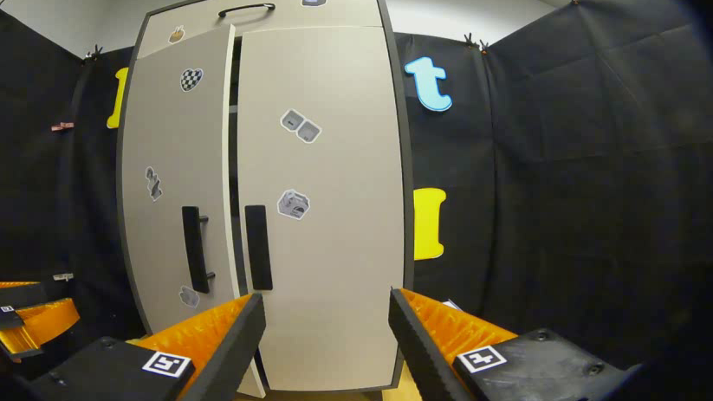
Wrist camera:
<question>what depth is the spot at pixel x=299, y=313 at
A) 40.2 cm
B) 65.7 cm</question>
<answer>A)</answer>
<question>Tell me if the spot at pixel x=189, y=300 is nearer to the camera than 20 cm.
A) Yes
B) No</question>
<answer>B)</answer>
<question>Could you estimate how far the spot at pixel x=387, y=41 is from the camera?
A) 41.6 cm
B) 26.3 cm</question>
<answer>A)</answer>
